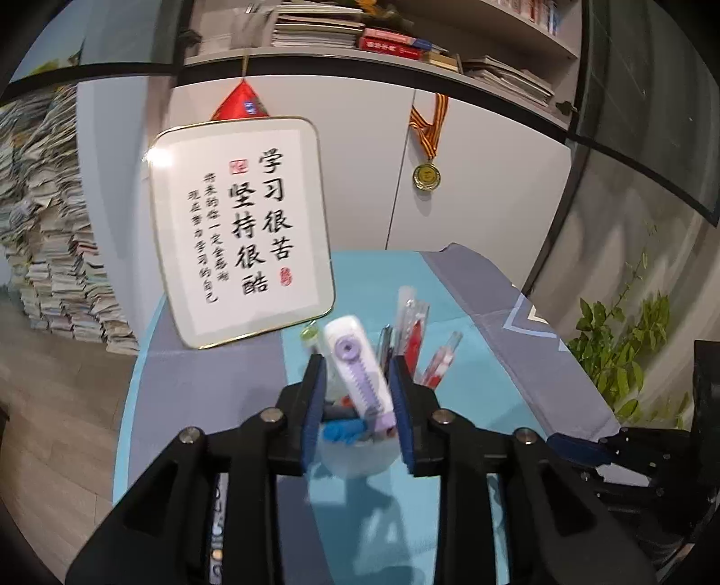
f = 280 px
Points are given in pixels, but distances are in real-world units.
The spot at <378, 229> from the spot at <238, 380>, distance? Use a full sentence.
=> The 3D distance between the spot at <378, 229> and the spot at <238, 380> comes to 49.3cm.
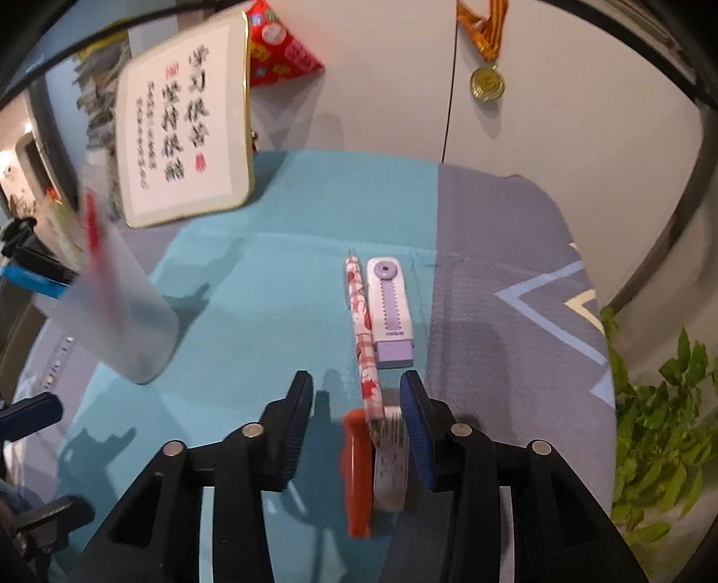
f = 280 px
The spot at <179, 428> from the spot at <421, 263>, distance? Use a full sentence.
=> The 3D distance between the spot at <179, 428> and the spot at <421, 263> comes to 20.3cm.
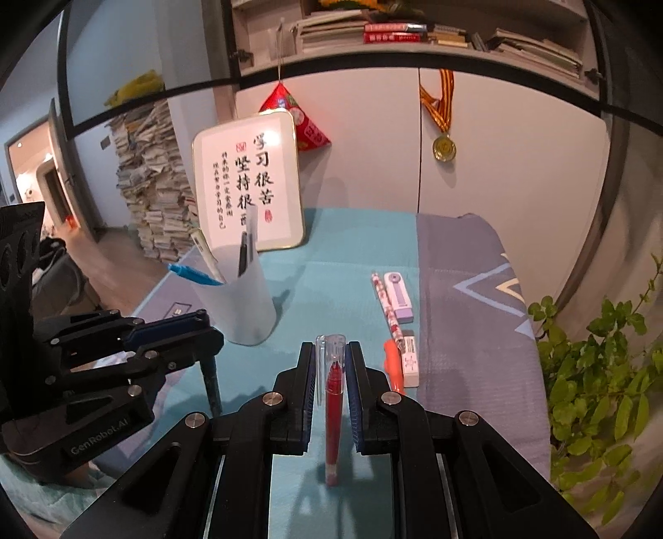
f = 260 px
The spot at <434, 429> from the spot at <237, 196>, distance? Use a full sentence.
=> The 3D distance between the spot at <434, 429> and the spot at <237, 196> comes to 42.3cm.
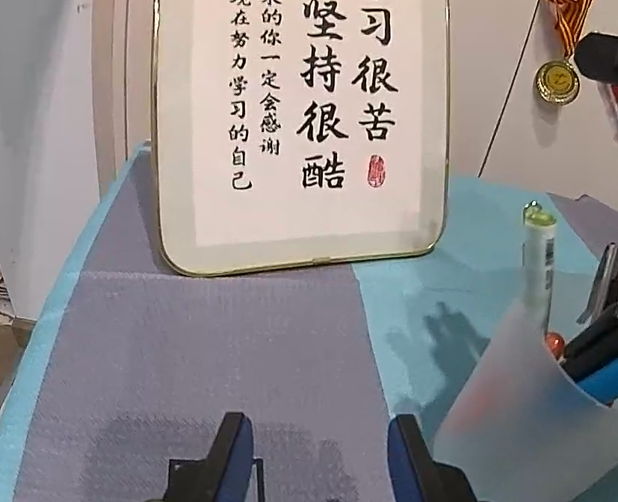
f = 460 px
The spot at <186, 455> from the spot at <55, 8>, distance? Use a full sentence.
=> The 3D distance between the spot at <186, 455> and the spot at <55, 8> comes to 53.9cm.
